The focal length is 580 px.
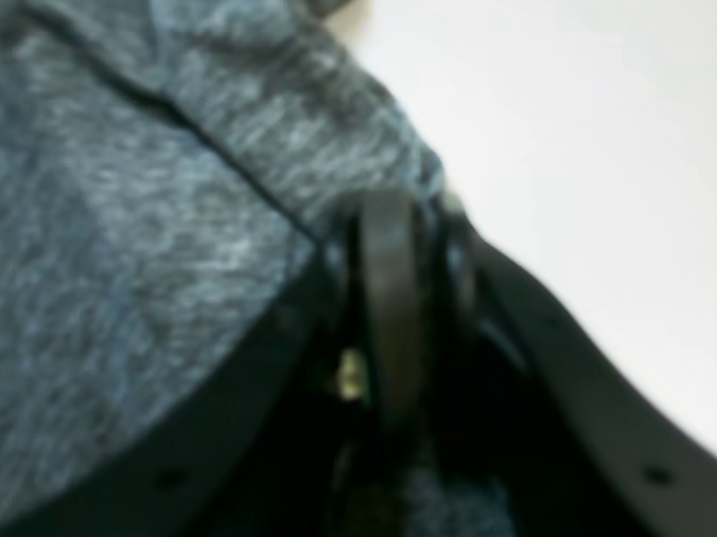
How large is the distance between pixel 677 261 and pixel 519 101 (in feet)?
0.152

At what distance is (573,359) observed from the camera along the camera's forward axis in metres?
0.072

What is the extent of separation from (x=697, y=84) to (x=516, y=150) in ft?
0.140

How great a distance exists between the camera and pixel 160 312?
0.108 metres

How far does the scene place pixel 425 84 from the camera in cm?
12.3

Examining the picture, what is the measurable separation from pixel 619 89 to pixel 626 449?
0.291 ft

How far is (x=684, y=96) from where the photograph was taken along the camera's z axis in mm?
117

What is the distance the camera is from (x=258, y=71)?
0.116m

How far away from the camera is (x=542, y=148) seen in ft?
0.386

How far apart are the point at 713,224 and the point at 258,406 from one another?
9.6 centimetres

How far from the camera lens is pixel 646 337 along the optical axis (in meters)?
0.106

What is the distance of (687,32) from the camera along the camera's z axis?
121 millimetres

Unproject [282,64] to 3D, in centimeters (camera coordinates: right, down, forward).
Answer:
(-1.4, -4.0, 11.6)

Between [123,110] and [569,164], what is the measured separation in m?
0.091

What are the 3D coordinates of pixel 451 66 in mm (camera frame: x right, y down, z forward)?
(20, -43, 124)

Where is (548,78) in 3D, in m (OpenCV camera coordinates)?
(0.041, -0.041, 0.121)

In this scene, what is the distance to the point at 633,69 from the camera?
0.120 m
